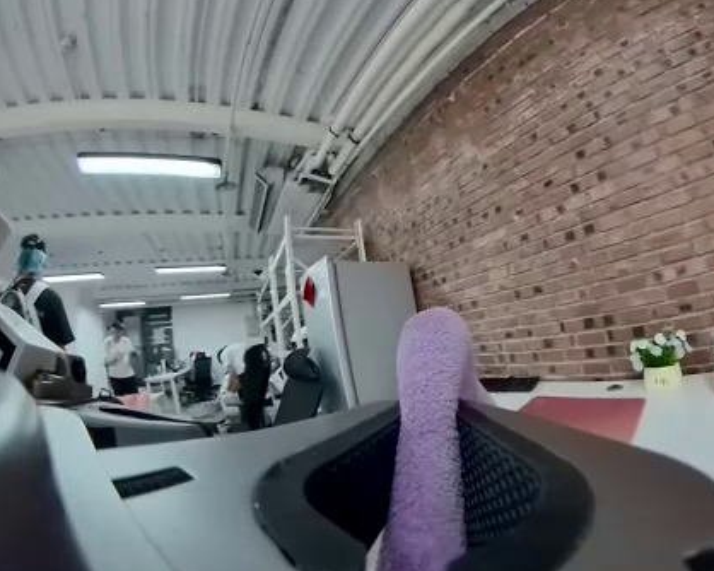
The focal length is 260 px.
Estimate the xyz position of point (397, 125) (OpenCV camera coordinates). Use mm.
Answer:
(247, -1199, 1729)

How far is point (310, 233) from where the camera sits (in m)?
2.015

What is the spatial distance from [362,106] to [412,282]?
126.7 cm

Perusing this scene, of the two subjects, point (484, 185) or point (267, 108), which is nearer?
point (484, 185)

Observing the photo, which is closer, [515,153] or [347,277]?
[515,153]

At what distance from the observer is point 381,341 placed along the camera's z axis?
139.9 cm

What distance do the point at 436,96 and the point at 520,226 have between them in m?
1.062

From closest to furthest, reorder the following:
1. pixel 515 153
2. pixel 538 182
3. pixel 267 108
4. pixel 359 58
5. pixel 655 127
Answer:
pixel 655 127 < pixel 538 182 < pixel 515 153 < pixel 359 58 < pixel 267 108

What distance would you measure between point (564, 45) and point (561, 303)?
1168 mm

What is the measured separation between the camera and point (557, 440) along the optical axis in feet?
0.188

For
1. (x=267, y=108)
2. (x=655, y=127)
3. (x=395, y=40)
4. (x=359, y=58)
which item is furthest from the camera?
(x=267, y=108)

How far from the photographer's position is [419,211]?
156.2 cm

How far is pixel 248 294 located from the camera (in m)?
5.159

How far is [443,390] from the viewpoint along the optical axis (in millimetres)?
88

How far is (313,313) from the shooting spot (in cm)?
153.4

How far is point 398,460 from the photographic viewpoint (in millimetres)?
90

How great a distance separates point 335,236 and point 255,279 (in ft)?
11.523

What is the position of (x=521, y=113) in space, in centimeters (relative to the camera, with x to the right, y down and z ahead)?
(70.5, -79.8, 86.4)

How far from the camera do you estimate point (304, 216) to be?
123.47 inches

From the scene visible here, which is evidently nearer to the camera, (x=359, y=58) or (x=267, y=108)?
(x=359, y=58)

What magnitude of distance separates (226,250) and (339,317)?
12.662 feet

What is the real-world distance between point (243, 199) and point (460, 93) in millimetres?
2835

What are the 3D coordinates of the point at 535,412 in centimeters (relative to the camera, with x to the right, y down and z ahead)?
(54.6, 42.8, 65.1)
